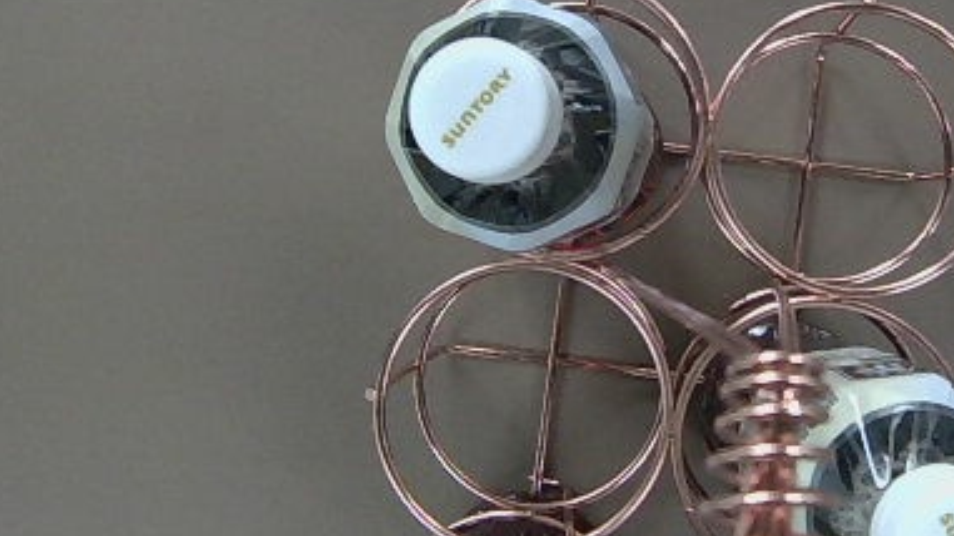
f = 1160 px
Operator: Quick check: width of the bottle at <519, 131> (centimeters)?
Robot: ~5.6 cm.
